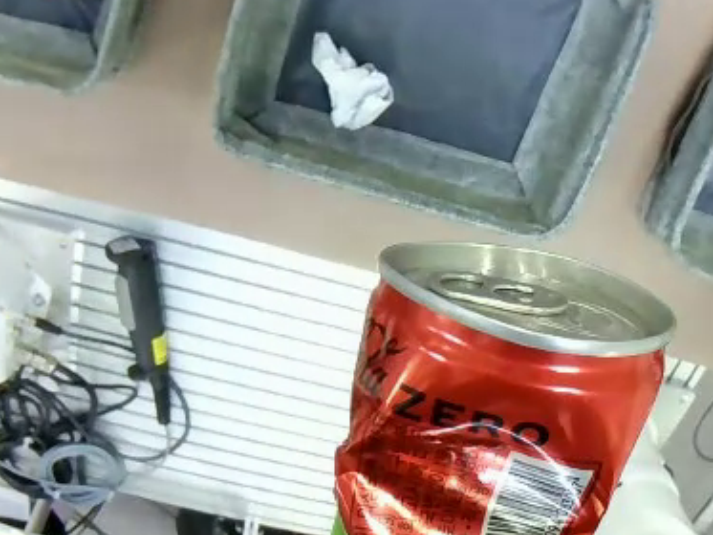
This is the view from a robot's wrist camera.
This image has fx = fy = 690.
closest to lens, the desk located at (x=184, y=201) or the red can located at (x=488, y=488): the red can
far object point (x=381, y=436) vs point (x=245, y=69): point (x=245, y=69)
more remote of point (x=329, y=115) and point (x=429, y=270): point (x=329, y=115)
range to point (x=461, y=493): 10.3 centimetres
